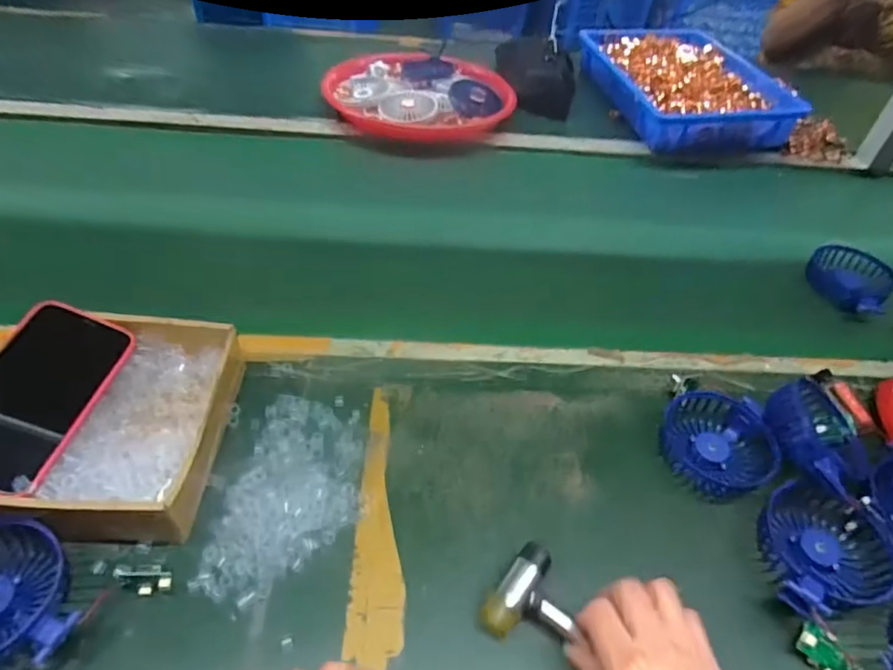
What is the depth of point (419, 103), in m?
0.860
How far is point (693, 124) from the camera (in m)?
0.913
